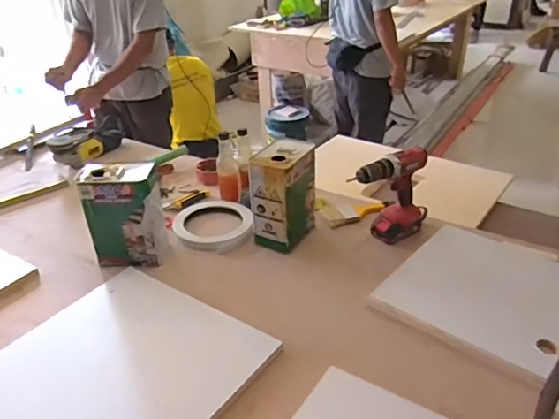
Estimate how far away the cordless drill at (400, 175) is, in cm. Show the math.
Edge pixels: (347, 181), (422, 149)
Physical span ≈ 19.6 cm
Apparent span = sqrt((422 - 347)^2 + (181 - 149)^2) = 82 px
Focal length ≈ 500 px
Depth = focal length * physical span / apparent span = 500 * 19.6 / 82 = 119.5 cm
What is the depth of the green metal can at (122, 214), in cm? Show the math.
Edge pixels: (122, 163), (122, 266)
Physical span ≈ 24.0 cm
Apparent span = 266 - 163 = 103 px
Depth = focal length * physical span / apparent span = 500 * 24.0 / 103 = 116.5 cm
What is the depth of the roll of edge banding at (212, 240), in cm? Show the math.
Edge pixels: (171, 226), (252, 226)
Physical span ≈ 20.8 cm
Apparent span = 252 - 171 = 81 px
Depth = focal length * physical span / apparent span = 500 * 20.8 / 81 = 128.4 cm
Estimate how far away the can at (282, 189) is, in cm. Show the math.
Edge pixels: (282, 139), (282, 253)
Physical span ≈ 27.8 cm
Apparent span = 253 - 139 = 114 px
Depth = focal length * physical span / apparent span = 500 * 27.8 / 114 = 121.9 cm
